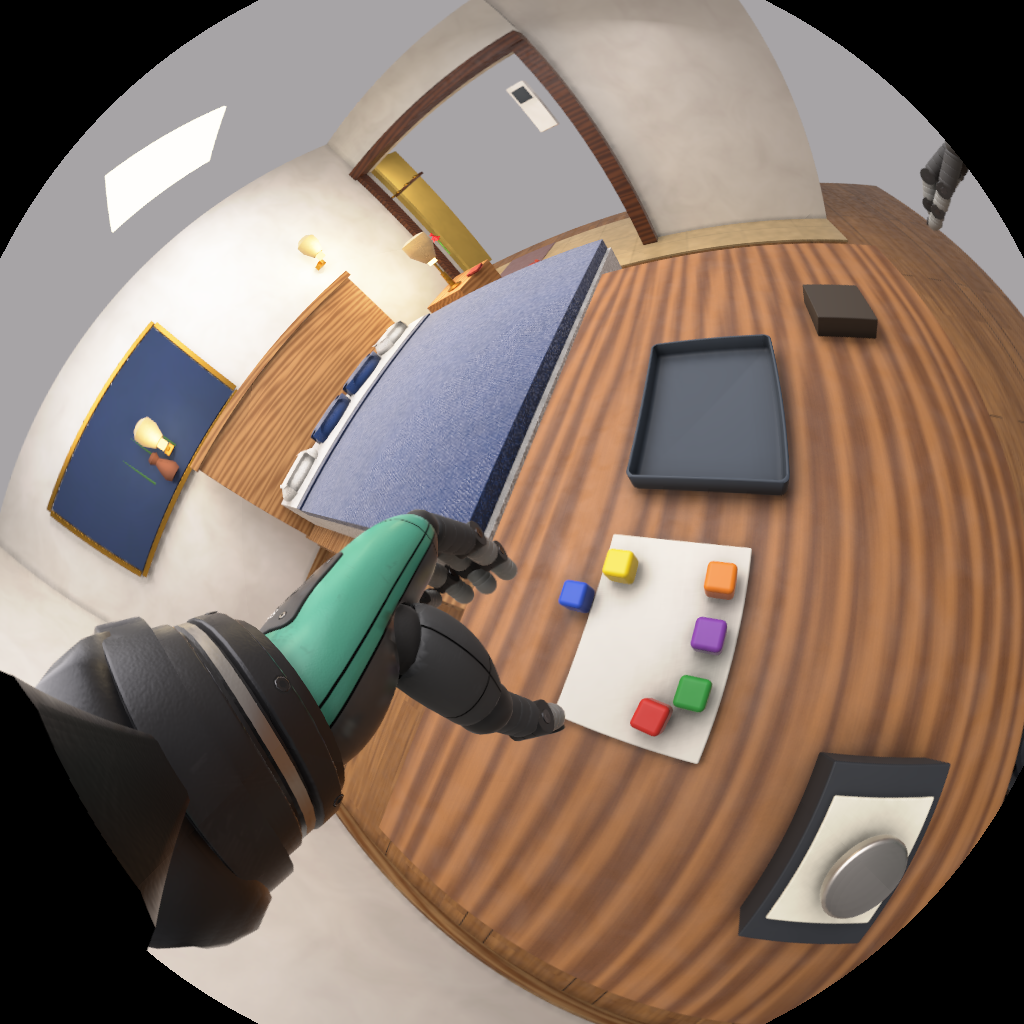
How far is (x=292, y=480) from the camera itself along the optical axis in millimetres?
1841

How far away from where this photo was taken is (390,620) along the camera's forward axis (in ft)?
0.284

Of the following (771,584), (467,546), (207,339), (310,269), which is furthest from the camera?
(310,269)

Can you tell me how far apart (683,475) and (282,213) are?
3.747 meters

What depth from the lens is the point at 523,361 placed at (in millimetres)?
1040

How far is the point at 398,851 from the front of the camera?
96.4cm

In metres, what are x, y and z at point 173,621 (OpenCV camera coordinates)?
(-2.515, 0.813, 1.575)

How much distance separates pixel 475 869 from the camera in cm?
23.6

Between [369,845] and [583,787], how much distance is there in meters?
1.730

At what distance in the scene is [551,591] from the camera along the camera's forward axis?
38.1cm

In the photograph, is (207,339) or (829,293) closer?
(829,293)

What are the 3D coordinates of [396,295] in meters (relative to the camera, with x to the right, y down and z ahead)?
(-1.161, -2.177, 2.855)

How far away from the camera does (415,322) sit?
7.464 ft

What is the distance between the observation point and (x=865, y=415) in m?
0.231

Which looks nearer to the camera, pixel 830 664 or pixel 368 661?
pixel 368 661

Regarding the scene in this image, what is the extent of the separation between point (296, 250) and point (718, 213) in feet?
11.938

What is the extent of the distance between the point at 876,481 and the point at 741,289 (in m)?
0.423

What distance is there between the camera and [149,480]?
55.68 inches

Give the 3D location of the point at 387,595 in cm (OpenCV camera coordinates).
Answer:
(-3.5, 2.3, 9.1)

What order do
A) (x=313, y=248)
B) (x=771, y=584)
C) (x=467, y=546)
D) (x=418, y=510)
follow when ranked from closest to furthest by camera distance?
1. (x=418, y=510)
2. (x=467, y=546)
3. (x=771, y=584)
4. (x=313, y=248)

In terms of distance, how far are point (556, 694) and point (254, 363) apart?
2958mm

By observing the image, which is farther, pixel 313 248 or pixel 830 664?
pixel 313 248

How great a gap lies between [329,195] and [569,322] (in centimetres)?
329.6
